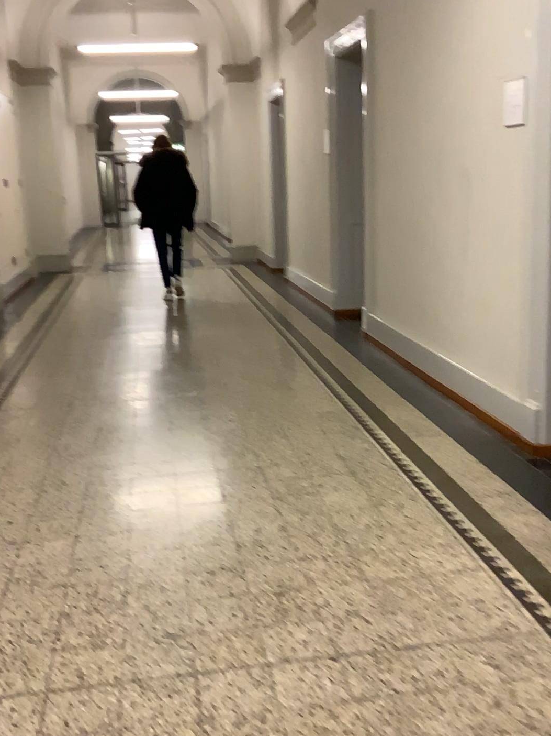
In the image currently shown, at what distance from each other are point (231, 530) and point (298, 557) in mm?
351

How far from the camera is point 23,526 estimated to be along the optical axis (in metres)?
3.33

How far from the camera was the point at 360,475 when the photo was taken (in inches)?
148

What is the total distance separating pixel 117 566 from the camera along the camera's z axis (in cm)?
298

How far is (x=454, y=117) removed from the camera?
14.9 ft

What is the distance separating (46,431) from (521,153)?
2.78 meters

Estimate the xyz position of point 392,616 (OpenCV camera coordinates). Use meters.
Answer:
(0.36, 0.76, 2.58)

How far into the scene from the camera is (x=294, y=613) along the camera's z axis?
8.59ft

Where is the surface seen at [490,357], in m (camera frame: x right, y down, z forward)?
(1.15, -0.06, 4.47)

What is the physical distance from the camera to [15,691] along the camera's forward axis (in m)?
2.27

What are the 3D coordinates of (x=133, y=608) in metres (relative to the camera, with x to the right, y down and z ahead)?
(-0.45, 0.76, 2.68)

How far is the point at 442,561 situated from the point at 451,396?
2.04 meters

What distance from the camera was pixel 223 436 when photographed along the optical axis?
4.35 metres

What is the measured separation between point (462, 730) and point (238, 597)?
2.93ft

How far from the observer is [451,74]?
4.54 metres

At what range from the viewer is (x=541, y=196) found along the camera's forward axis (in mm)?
3679
